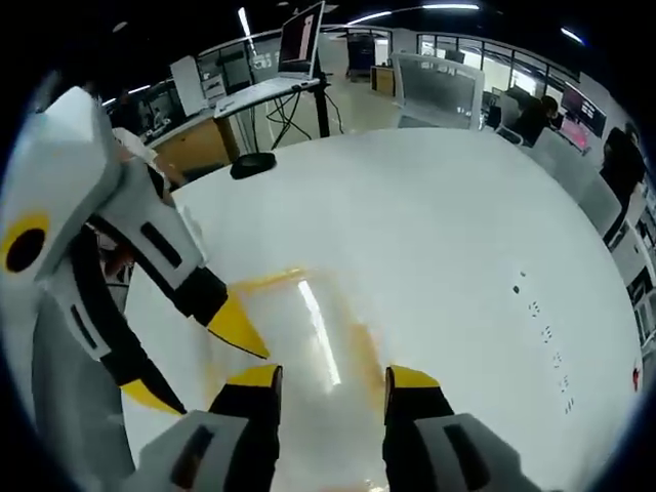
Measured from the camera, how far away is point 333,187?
13.64 inches

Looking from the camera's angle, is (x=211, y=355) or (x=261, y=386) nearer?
(x=261, y=386)

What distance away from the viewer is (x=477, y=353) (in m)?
0.173

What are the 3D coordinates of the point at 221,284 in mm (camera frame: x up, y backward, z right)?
(-12, -100, -54)

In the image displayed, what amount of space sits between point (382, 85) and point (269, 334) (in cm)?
460.4

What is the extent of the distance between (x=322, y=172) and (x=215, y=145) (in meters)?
1.586

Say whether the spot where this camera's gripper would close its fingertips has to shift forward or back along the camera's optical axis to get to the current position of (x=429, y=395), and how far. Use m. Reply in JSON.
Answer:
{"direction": "back", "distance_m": 0.058}

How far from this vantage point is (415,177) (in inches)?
13.66

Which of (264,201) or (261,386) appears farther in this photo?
(264,201)

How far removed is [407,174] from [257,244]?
28.5 cm

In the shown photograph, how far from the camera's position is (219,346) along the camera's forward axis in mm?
209

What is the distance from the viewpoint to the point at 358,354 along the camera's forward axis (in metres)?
0.194

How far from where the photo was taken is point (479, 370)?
16.2cm

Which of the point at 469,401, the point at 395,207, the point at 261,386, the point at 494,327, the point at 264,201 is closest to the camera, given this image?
the point at 261,386

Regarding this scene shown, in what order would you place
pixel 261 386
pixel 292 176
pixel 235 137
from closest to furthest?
pixel 261 386, pixel 292 176, pixel 235 137

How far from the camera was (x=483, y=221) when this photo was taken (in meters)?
0.273

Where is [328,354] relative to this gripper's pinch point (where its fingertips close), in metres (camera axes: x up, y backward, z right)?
(-0.035, -0.070, -0.012)

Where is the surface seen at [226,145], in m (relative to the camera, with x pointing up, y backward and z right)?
(0.976, -1.471, -0.861)

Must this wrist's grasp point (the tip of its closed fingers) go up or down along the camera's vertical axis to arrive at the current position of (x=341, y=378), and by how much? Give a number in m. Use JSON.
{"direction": "down", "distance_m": 0.055}

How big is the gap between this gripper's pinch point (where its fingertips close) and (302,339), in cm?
9.2

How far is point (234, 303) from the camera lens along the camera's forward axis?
0.101 meters

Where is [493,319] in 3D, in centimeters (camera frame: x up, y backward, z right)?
(-6.6, -18.9, 18.9)

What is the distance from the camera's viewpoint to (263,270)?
261 millimetres

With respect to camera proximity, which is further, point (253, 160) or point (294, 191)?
point (253, 160)

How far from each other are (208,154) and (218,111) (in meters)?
1.391

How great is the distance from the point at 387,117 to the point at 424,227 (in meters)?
2.784

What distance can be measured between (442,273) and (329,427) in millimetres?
208
